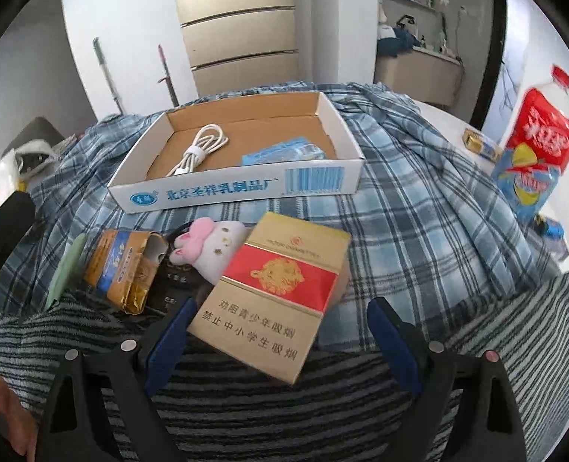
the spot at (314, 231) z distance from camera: 12.9 centimeters
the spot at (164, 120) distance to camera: 27.9 centimeters
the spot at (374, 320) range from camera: 9.6 centimeters
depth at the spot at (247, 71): 91.0 centimeters
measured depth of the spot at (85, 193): 22.0 centimeters
